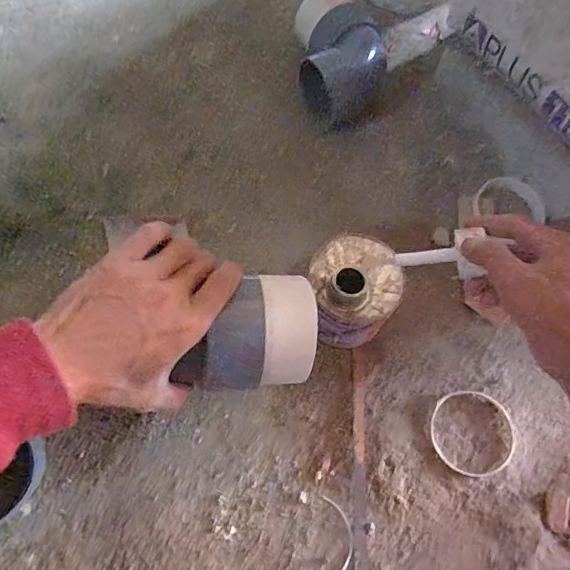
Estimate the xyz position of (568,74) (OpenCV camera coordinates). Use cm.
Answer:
(32.8, -24.4, 55.2)

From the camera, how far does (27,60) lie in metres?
0.735

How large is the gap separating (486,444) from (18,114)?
29.91 inches

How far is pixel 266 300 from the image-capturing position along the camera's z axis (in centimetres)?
35.3

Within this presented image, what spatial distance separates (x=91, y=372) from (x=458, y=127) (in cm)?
59.6

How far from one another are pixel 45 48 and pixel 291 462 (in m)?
0.717

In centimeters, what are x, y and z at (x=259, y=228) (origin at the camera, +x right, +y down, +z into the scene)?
(-3.4, -7.4, 63.0)

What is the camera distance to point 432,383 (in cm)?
54.8

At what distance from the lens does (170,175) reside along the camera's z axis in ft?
2.150

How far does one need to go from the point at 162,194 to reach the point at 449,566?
1.786 feet

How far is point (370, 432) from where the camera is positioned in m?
0.523

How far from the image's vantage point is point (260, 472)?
0.508 meters

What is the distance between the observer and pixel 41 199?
646 millimetres

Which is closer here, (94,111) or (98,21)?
(94,111)

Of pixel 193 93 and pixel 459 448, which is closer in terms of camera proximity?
pixel 459 448

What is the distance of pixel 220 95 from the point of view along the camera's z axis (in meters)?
0.712

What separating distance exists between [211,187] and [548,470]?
1.724 feet

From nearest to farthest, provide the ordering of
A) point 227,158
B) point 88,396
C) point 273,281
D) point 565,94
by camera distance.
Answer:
point 88,396, point 273,281, point 565,94, point 227,158

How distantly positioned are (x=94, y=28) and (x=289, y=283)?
657 mm

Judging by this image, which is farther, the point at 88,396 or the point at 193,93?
the point at 193,93

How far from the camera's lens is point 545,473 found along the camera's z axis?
51.6 cm

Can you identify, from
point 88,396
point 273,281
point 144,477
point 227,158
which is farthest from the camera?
point 227,158

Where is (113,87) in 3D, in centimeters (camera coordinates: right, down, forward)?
(-25.6, -29.3, 71.1)
